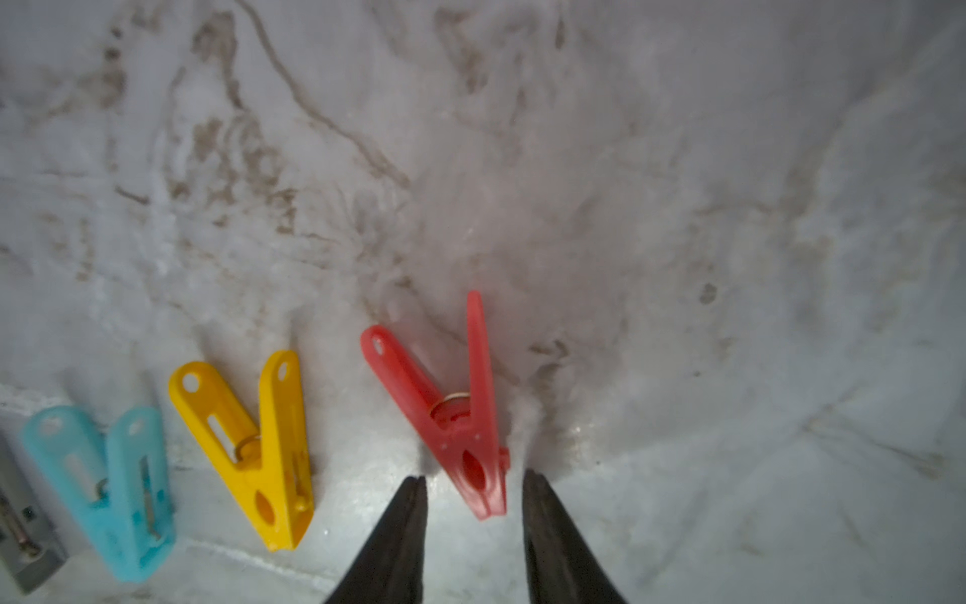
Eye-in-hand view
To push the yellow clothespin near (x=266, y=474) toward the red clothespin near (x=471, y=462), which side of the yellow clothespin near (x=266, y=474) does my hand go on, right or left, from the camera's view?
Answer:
left
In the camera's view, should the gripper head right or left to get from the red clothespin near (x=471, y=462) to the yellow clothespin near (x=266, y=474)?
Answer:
left
